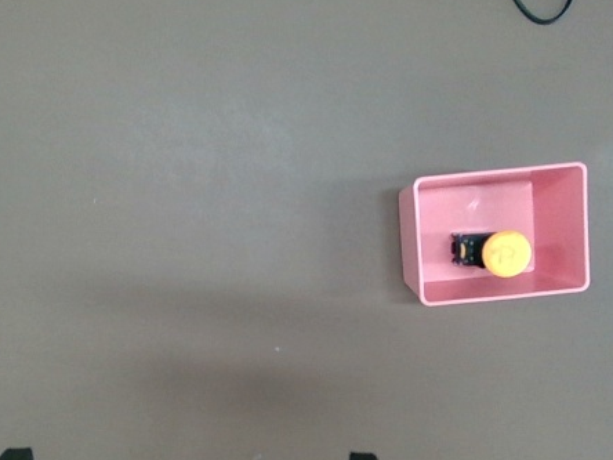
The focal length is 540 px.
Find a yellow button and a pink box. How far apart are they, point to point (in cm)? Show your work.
Yellow button: pixel (506, 249), depth: about 43.5 cm
Pink box: pixel (539, 200), depth: about 50.1 cm
Difference across the image: about 8.2 cm
Depth difference = 50.1 - 43.5 = 6.6 cm
Distance = sqrt(difference across the image^2 + depth difference^2) = sqrt(8.2^2 + 6.6^2) = 10.5 cm
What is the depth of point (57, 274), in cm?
52.6
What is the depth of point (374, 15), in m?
0.49
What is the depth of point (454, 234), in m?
0.51
